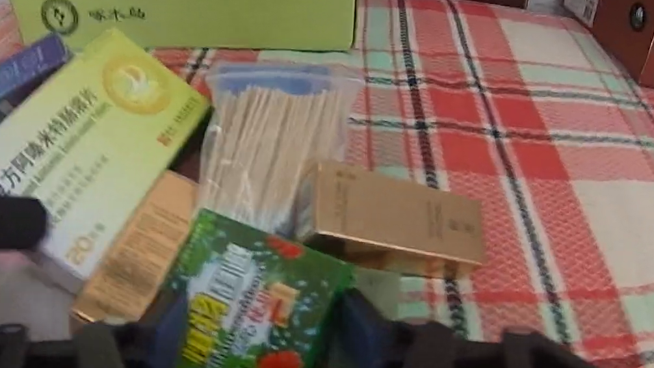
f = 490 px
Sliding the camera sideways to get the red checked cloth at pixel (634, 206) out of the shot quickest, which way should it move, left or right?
Left

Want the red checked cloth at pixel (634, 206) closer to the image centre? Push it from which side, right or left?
Right

